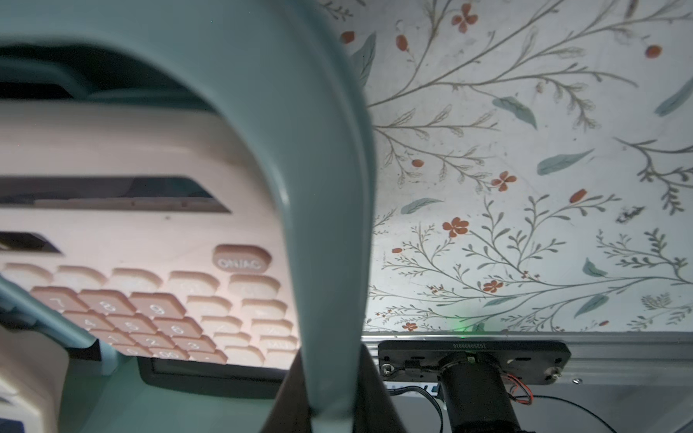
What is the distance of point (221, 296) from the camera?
9.8 centimetres

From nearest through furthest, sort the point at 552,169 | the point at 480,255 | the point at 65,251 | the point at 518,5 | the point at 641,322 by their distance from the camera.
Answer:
the point at 65,251, the point at 518,5, the point at 552,169, the point at 480,255, the point at 641,322

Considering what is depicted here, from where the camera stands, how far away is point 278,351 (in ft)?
0.443

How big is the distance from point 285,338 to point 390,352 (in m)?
0.220

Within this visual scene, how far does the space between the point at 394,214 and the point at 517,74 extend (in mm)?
118

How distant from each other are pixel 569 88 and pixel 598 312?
0.713 ft

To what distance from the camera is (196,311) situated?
103 mm

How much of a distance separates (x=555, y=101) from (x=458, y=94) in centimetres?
6.1

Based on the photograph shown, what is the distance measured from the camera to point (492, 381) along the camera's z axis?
0.971 ft

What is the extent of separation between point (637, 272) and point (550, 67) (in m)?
0.196

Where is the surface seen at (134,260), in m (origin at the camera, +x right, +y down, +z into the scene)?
(-0.068, 0.013, 0.080)

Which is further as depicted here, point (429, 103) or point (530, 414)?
point (530, 414)

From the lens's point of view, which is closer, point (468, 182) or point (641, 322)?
point (468, 182)

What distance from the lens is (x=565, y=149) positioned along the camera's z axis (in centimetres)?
18.6

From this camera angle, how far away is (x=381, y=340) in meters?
0.313

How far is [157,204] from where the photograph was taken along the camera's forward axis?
0.069m

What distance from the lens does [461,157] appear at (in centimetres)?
19.2

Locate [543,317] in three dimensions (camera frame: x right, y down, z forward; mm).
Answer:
(197, 94, 275)

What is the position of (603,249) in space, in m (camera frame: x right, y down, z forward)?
(0.212, 0.025, 0.226)

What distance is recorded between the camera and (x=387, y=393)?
7.0cm

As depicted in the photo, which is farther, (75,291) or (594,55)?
(594,55)

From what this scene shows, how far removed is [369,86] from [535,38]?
3.79 inches

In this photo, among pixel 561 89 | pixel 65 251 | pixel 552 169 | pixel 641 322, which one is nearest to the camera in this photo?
pixel 65 251
